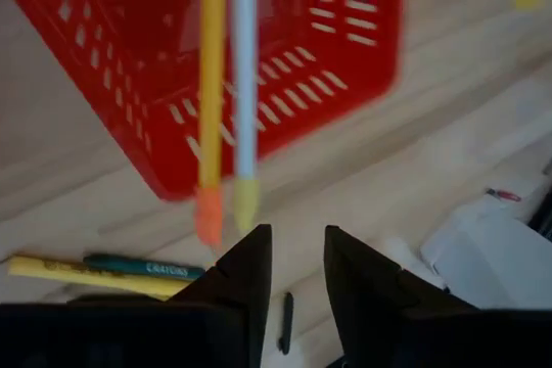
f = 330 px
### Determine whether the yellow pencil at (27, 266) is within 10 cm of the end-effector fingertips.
No.

